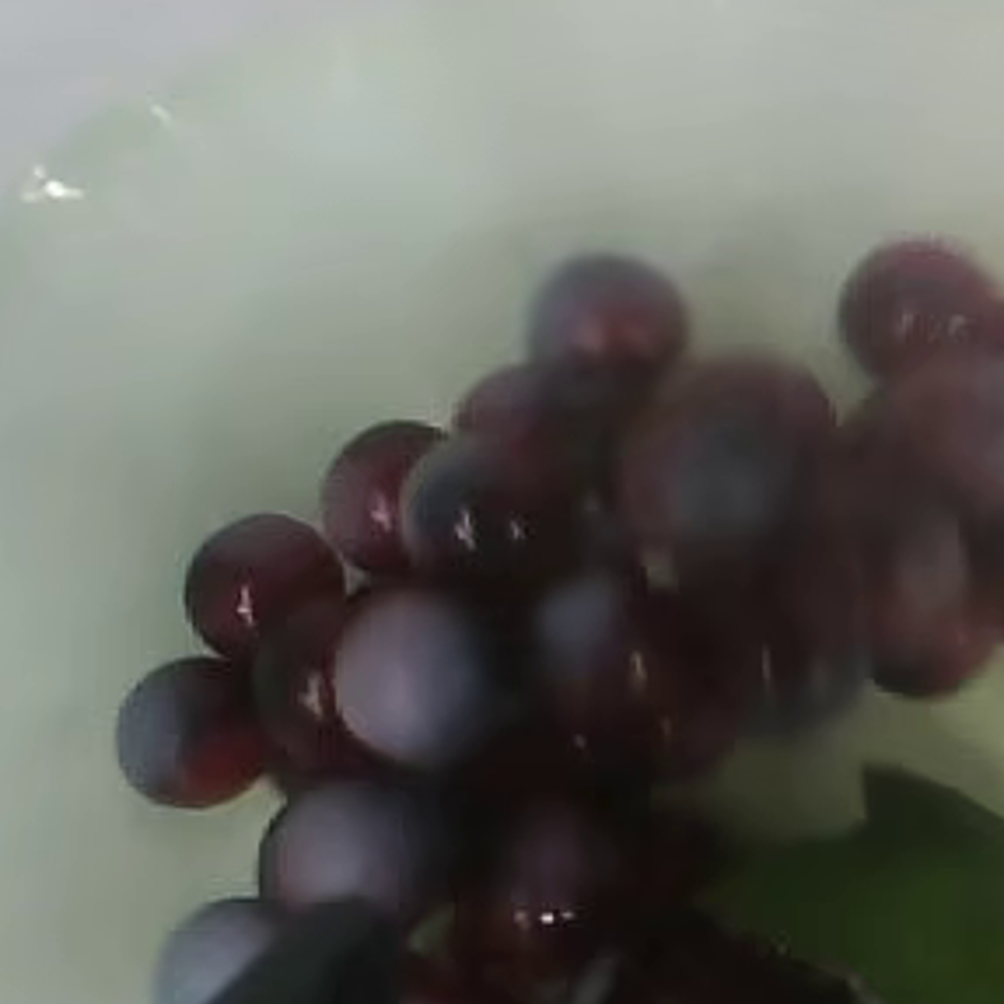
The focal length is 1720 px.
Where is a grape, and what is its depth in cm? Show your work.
Location: (187, 736)
Opposite edges: (165, 668), (208, 804)
Apparent size = √((208 − 165)² + (804 − 668)²) = 143 px
True size ≈ 1.6 cm
Distance from the camera = focal length × true size ÷ apparent size = 1720 × 1.6 ÷ 143 = 19.2 cm
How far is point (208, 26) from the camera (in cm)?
24.3
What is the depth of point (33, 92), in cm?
24.0
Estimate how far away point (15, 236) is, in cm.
23.6
